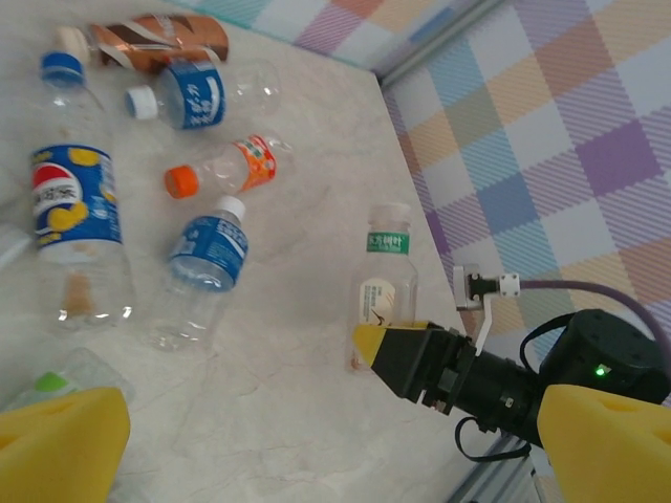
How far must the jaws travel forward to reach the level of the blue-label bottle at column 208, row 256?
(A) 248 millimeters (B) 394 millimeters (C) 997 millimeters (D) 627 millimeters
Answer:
(A) 248 millimeters
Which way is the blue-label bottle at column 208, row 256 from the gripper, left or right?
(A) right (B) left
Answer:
(B) left
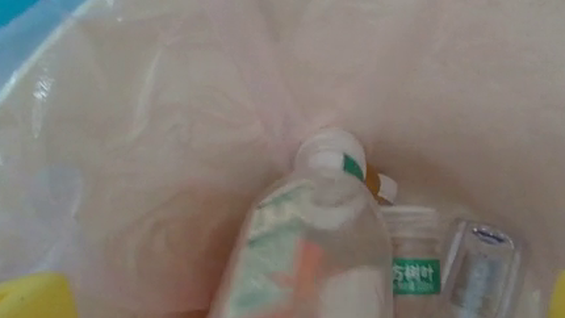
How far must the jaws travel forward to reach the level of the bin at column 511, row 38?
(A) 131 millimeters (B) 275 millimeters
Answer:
(A) 131 millimeters
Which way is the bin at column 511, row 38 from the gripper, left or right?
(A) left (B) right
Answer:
(B) right
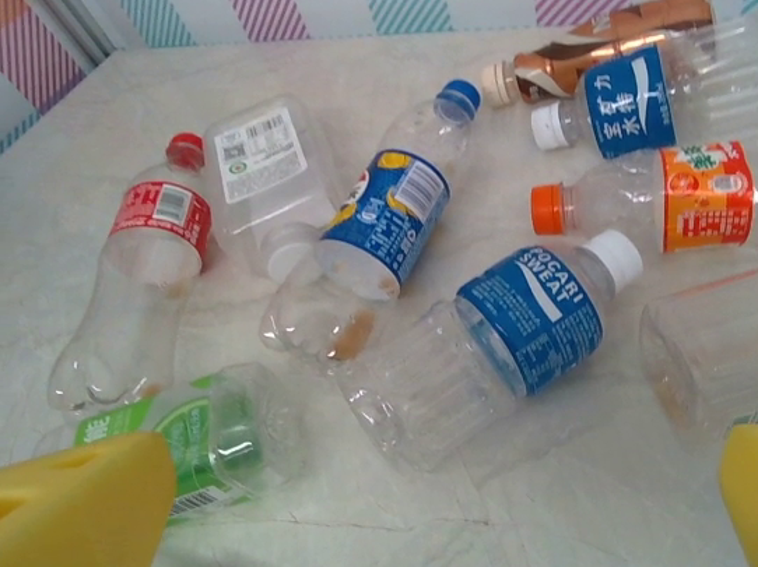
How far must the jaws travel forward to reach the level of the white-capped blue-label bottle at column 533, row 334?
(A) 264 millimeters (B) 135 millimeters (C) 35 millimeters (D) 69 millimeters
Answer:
(B) 135 millimeters
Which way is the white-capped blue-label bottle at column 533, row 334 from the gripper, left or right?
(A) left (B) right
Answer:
(B) right
